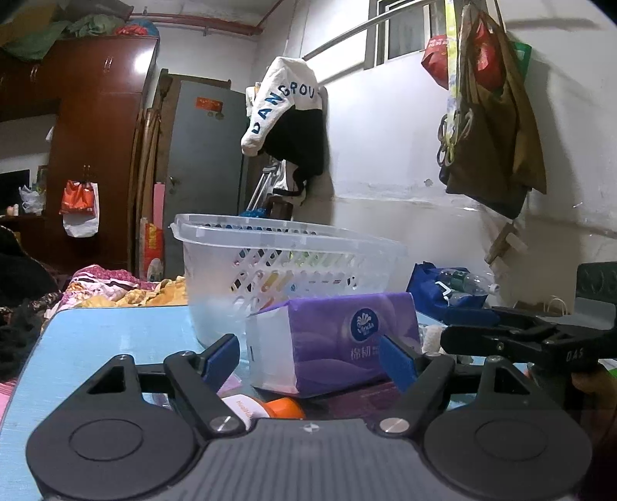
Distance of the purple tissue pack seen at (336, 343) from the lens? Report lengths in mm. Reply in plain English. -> The depth of the purple tissue pack seen at (336, 343) is 186 mm.
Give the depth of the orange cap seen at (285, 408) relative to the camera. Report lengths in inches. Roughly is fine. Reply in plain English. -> From where the picture was taken, the orange cap seen at (285, 408) is about 7 in away.
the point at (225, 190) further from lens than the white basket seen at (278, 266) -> Yes.
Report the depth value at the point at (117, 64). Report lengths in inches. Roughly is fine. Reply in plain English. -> In this image, the depth of the point at (117, 64) is roughly 56 in.
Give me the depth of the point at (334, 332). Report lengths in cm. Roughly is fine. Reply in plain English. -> From where the picture was taken, the point at (334, 332) is about 19 cm away.
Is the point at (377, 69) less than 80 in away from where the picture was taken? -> Yes.
